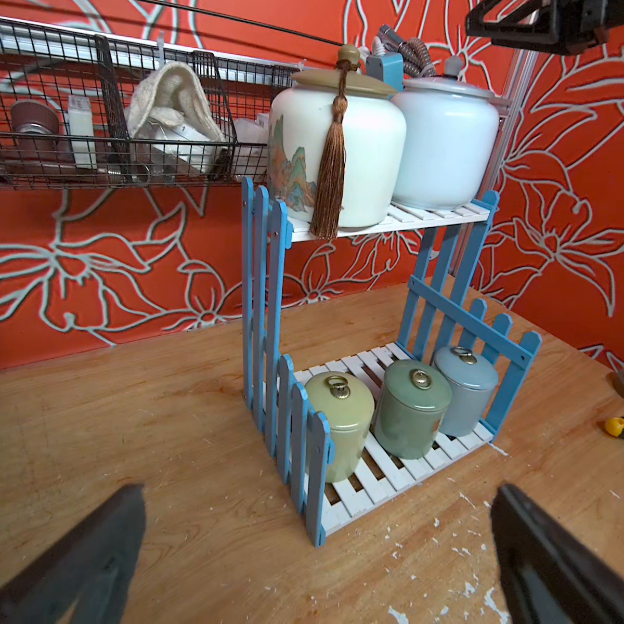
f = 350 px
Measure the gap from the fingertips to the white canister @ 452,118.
34.8 cm from the fingertips.
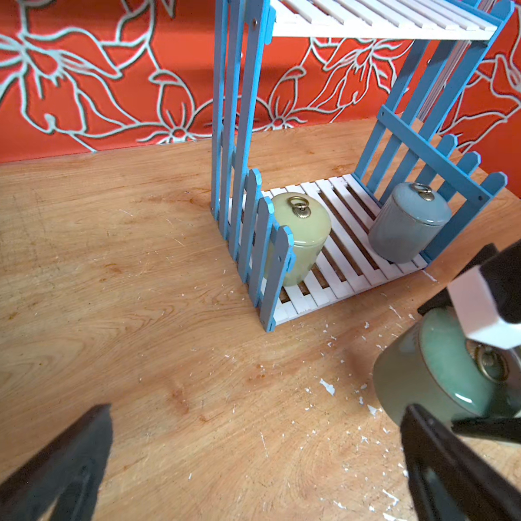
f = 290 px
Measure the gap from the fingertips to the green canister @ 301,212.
26.0 cm from the fingertips.
